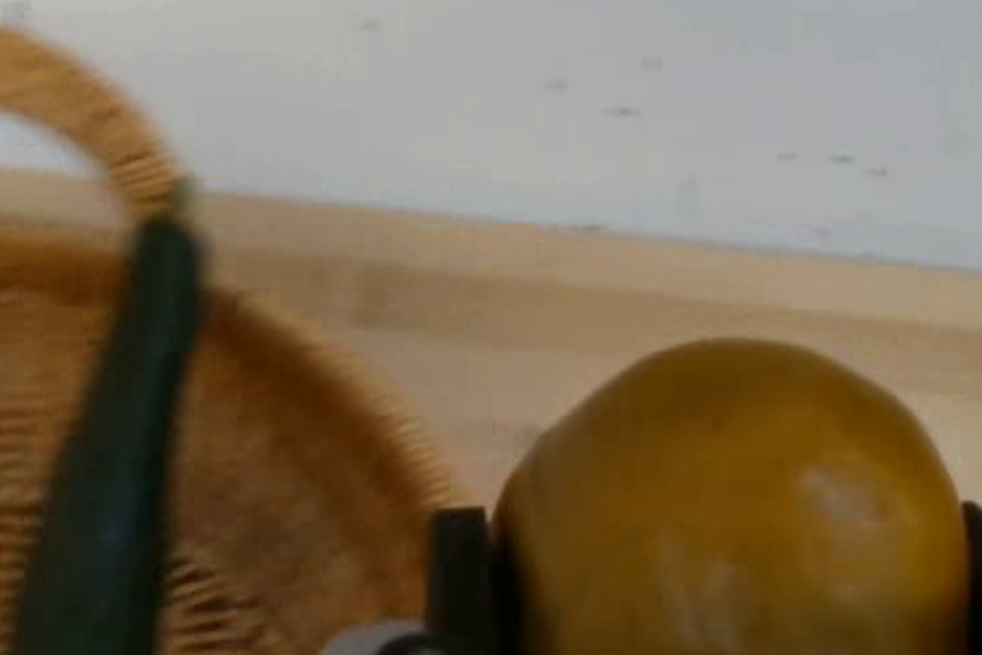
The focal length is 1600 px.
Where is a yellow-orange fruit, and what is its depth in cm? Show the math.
Pixel: (741, 589)
Edges: (524, 600), (968, 580)
Apparent span = √((968 - 524)² + (600 - 580)²) = 444 px
Physical span ≈ 4.4 cm
Depth = focal length × physical span / apparent span = 1600 × 4.4 / 444 = 15.9 cm
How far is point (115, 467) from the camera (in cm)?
35.4
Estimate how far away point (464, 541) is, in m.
0.173
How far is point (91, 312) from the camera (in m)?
0.413
